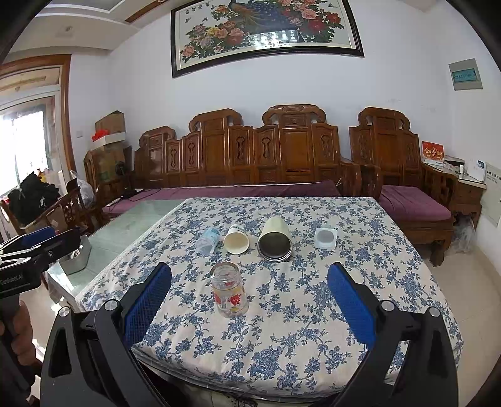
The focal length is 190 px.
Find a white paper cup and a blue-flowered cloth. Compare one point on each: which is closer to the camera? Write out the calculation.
White paper cup: at (235, 242), depth: about 54.6 cm
Blue-flowered cloth: at (293, 345), depth: about 27.4 cm
Depths: 27.4 < 54.6
Answer: blue-flowered cloth
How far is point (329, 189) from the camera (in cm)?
129.1
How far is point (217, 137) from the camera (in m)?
1.626
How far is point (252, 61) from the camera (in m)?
1.330
